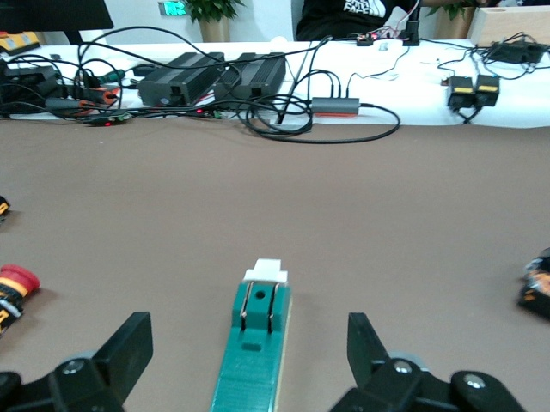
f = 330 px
As far as I can tell, pixel (181, 237) is 40.5 centimetres from the camera.
Between pixel (400, 147) and pixel (131, 295), the more distant from the lens is pixel (400, 147).
The z-distance from the camera to pixel (521, 199) is 42.5 centimetres.
The Euclidean distance from pixel (476, 53) to pixel (131, 295) measures 109.4 centimetres.
In camera coordinates, pixel (78, 227) has a depth of 42.8 centimetres.
